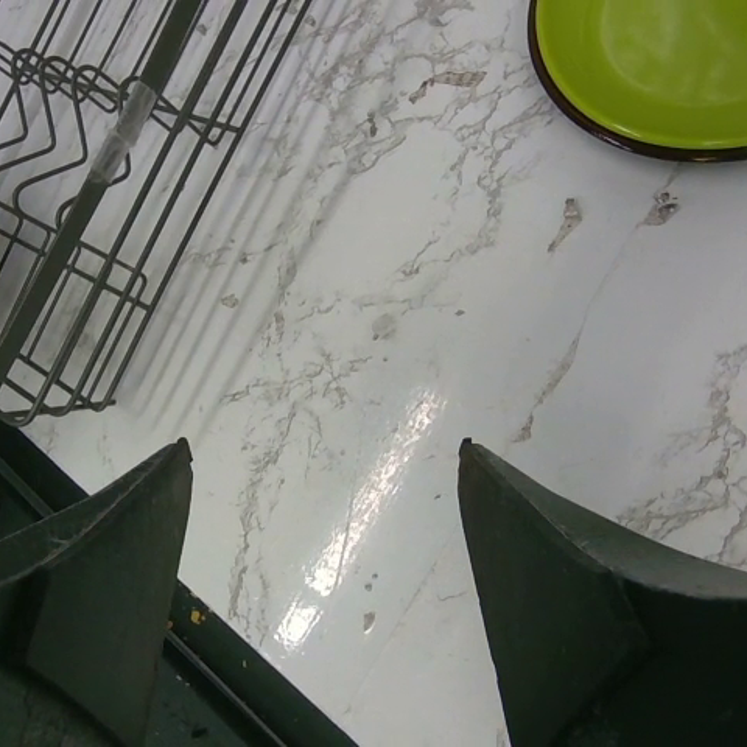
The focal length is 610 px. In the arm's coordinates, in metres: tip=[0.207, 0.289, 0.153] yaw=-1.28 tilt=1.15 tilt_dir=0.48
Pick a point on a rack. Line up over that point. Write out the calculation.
Rack: pixel (125, 131)
Where the gripper would land: (448, 491)
Error right in the image ≈ -0.094 m
Error up in the image ≈ 0.136 m
Image right, in the arm's axes = (cos(yaw), sin(yaw)) = (cos(-1.28), sin(-1.28)) = (0.287, -0.958)
Image up, in the arm's axes = (-sin(yaw), cos(yaw)) = (0.958, 0.287)
Move = error right * image right + error up * image up = -0.094 * (0.287, -0.958) + 0.136 * (0.958, 0.287) = (0.103, 0.129) m
New position = tip + move = (0.207, 0.289) + (0.103, 0.129) = (0.310, 0.418) m
Distance to move = sqrt(0.103^2 + 0.129^2) = 0.165 m
Lined up already (within 0.02 m)? 0.165 >= 0.02, so no
